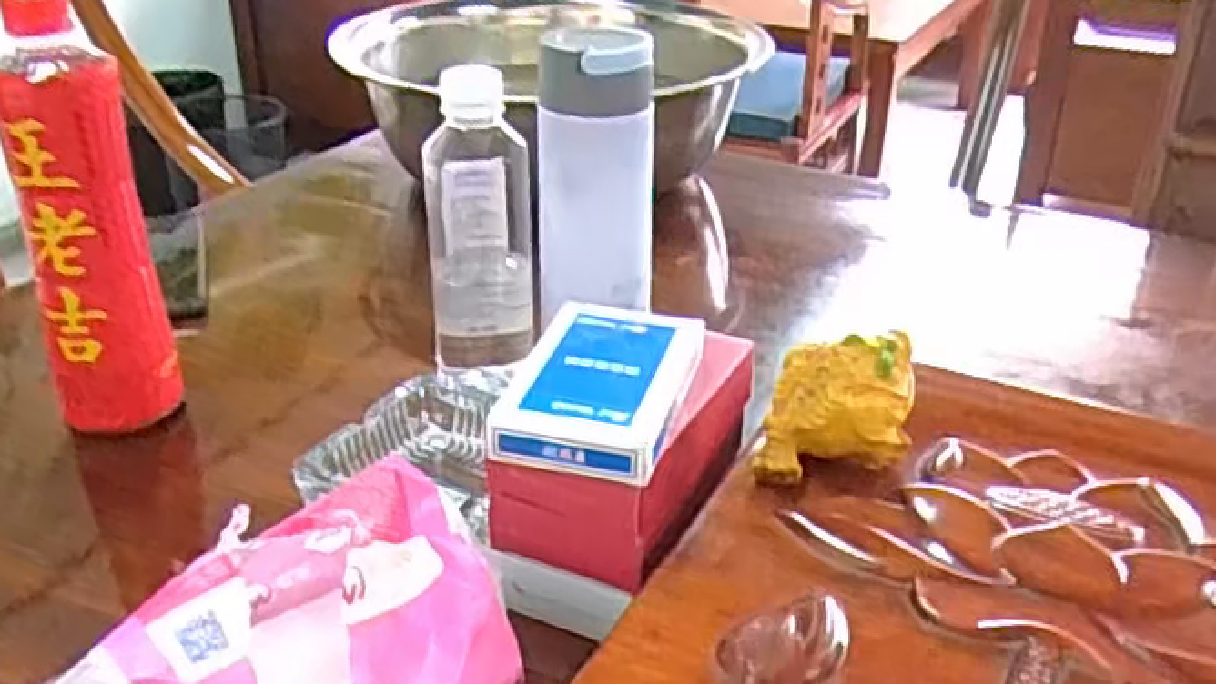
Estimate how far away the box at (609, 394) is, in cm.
46.0
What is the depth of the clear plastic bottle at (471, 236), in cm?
62.1
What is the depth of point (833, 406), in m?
0.453
